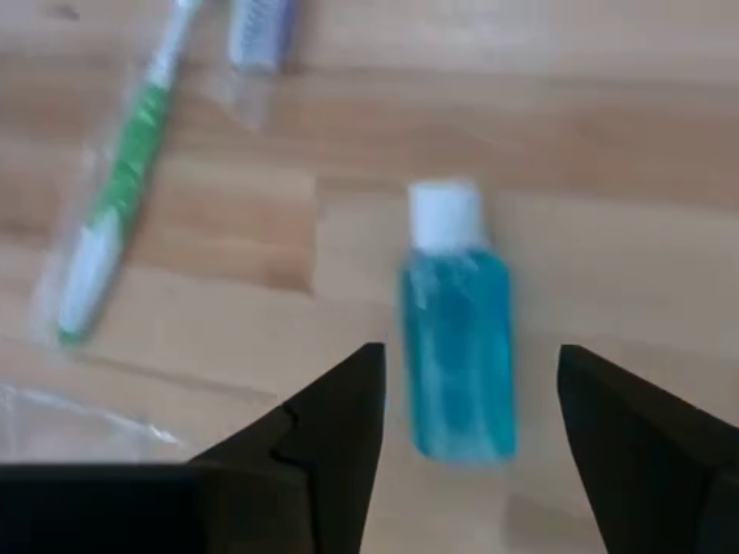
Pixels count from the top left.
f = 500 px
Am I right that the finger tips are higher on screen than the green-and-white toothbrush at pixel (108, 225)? no
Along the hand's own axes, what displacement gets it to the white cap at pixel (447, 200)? left by 0.4 cm, up by 2.6 cm, forward by 5.0 cm
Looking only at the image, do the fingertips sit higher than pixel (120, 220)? no
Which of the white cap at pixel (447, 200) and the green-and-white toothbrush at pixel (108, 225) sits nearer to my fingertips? white cap
